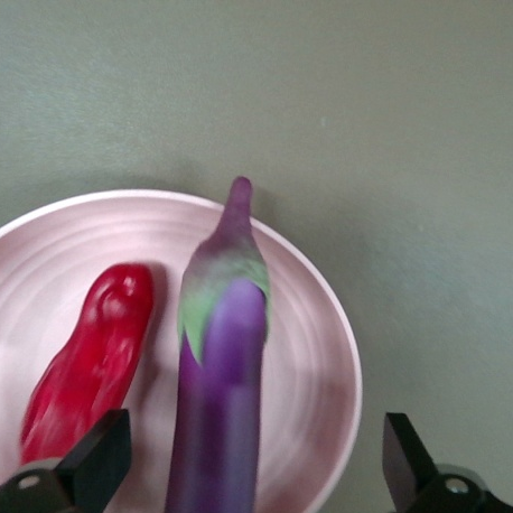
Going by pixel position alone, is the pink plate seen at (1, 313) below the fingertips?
no
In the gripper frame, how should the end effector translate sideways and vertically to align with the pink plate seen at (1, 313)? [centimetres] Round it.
left by 12 centimeters, then up by 4 centimeters
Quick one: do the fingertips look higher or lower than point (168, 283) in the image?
lower
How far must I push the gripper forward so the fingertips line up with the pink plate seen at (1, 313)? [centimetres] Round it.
~3 centimeters
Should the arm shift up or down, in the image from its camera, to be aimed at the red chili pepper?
up
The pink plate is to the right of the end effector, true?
no
